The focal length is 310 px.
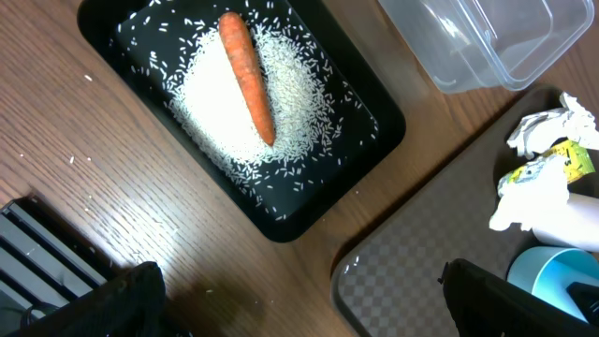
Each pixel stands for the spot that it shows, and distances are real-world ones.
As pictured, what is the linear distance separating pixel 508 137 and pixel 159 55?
1.386 ft

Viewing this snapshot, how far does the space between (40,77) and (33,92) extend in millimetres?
15

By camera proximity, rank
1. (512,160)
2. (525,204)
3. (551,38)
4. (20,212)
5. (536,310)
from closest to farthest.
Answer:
(536,310)
(20,212)
(551,38)
(525,204)
(512,160)

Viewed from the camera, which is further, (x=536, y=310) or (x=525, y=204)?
(x=525, y=204)

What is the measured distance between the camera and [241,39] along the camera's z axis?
0.925 ft

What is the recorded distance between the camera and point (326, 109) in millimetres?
332

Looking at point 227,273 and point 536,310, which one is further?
point 227,273

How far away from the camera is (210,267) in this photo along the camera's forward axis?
0.313 meters

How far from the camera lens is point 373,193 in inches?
13.92

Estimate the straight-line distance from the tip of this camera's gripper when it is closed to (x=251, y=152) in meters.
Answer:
0.231

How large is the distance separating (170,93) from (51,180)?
133mm

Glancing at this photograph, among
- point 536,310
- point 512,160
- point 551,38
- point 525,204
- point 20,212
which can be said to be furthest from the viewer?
point 512,160

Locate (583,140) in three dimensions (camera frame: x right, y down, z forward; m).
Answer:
(0.349, -0.035, 0.373)

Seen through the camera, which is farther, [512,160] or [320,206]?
[512,160]

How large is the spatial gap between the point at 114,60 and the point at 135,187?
11.9 centimetres

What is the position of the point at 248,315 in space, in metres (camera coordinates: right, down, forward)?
(-0.058, 0.157, 0.326)

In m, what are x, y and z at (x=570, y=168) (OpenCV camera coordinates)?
(0.352, -0.001, 0.395)

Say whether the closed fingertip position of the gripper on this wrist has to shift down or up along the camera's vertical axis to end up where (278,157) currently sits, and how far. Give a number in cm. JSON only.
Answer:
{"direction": "up", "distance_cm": 4.6}

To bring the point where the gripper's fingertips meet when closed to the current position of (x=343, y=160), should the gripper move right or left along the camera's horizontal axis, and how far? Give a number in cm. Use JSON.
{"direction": "right", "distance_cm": 4.7}

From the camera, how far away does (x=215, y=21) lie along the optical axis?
0.299 meters

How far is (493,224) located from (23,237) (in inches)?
19.90

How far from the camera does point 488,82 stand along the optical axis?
296 mm

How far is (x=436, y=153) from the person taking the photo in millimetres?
371

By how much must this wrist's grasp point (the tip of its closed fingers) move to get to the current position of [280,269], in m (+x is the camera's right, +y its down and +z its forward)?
(-0.023, 0.075, 0.236)

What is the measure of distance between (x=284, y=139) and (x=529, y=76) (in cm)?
24.0

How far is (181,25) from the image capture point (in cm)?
29.2

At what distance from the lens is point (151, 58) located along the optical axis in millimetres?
287
